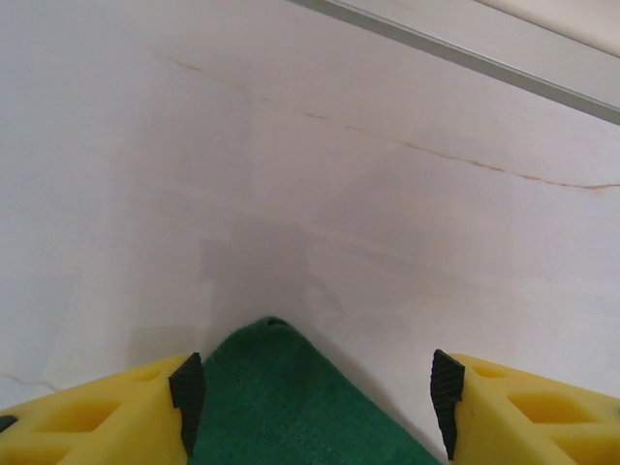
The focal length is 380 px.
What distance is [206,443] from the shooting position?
4.14 inches

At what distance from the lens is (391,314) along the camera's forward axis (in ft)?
0.372

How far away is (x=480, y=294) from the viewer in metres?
0.118

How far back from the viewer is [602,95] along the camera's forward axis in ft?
0.429

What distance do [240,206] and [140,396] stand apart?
56 millimetres

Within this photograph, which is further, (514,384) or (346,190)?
(346,190)

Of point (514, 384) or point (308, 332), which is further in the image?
point (308, 332)

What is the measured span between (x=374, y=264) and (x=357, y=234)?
0.033 ft

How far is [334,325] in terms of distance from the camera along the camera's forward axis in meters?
0.111

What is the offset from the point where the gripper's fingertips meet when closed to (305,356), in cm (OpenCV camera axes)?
(-0.3, 0.1, 1.6)

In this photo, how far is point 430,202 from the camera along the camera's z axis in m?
0.118

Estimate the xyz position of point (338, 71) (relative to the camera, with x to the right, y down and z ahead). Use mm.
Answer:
(9, -50, 117)

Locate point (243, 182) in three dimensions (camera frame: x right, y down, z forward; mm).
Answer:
(-19, -14, 110)

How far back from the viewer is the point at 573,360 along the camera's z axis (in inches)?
4.82

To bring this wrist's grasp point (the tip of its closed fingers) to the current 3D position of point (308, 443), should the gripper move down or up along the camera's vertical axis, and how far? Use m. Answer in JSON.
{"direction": "down", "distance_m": 0.026}

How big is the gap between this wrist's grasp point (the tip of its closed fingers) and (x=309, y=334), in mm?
17

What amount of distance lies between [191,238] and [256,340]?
0.112ft

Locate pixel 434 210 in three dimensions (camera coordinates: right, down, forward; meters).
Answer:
(0.038, -0.007, 0.118)

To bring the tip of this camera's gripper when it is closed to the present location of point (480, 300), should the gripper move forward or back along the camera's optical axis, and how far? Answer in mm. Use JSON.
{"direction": "forward", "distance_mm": 25}

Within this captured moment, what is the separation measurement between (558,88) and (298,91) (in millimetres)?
89

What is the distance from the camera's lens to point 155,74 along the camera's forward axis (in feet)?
0.358

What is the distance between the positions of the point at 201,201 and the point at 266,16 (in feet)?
0.196

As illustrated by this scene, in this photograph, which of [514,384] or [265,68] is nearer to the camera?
[514,384]

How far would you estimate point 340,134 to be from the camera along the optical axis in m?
0.115

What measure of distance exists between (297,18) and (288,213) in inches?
2.39
